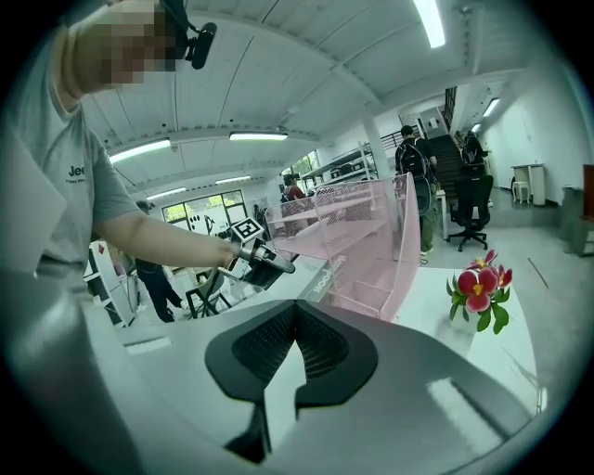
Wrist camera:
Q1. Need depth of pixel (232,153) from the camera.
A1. roughly 3.26 metres

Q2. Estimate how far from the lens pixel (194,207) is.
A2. roughly 4.29 metres

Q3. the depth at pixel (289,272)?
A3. roughly 0.32 metres

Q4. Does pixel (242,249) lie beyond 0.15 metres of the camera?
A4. yes

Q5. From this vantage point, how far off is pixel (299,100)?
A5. roughly 1.97 metres

